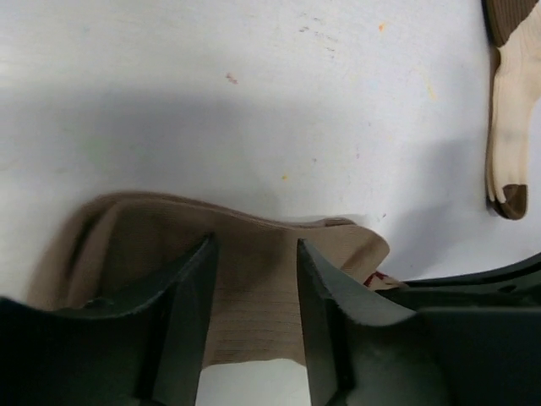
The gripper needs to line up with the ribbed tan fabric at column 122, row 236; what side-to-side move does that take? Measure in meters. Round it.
left: 0.05m
